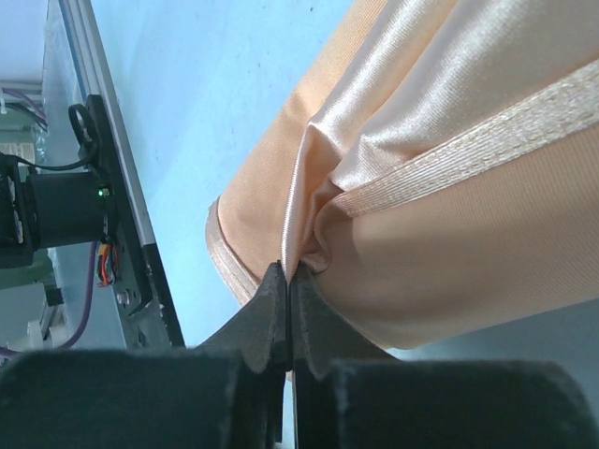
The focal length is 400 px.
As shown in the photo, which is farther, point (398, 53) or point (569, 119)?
point (398, 53)

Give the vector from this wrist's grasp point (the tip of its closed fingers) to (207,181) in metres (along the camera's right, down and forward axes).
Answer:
(-0.048, -0.041, 0.077)

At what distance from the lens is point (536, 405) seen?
3.1 cm

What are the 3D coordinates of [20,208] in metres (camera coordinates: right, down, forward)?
(-0.214, -0.013, 0.303)

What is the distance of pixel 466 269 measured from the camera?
10.1cm

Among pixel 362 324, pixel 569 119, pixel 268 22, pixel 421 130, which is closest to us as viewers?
pixel 569 119

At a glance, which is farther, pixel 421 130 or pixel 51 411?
pixel 421 130

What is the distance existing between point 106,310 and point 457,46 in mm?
447

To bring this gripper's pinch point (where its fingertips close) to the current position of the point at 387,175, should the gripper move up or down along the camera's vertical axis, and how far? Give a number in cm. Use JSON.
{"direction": "up", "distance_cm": 3.0}

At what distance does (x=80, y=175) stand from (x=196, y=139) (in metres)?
0.165

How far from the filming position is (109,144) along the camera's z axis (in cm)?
34.8

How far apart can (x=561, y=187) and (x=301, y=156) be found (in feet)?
0.242

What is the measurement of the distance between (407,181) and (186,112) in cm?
17.0

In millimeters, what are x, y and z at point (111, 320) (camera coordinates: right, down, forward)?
(-199, 102, 423)

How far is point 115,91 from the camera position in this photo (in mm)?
345

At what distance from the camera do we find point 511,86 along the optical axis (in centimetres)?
8.7

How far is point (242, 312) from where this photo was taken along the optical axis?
0.096 m

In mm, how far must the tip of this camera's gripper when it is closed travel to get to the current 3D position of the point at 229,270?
30

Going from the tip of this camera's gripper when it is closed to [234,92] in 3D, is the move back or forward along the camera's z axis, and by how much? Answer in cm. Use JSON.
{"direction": "forward", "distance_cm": 4.3}

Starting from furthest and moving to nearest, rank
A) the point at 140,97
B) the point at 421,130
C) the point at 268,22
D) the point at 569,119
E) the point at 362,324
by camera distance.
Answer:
the point at 140,97
the point at 268,22
the point at 362,324
the point at 421,130
the point at 569,119

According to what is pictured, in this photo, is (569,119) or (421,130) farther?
(421,130)

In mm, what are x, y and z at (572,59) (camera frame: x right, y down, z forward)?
(54, -33, 79)

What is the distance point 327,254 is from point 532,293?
5.7cm

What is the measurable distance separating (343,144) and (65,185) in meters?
0.283

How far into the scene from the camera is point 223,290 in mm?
228

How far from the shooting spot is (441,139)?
0.326 ft

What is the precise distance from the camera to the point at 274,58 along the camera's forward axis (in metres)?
0.165
